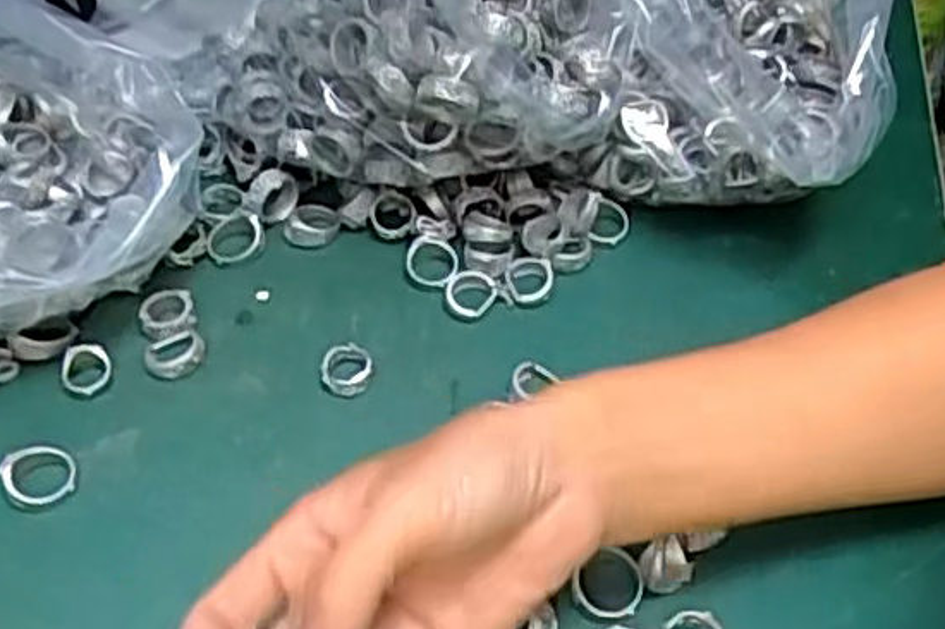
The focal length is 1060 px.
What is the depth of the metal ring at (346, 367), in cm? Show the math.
Edges: (346, 342), (346, 398)
Actual size ~ 2.4 cm
Apparent size = 398 - 342 = 56 px
Distance from the camera = focal length * actual size / apparent size = 1060 * 2.4 / 56 = 45.4 cm
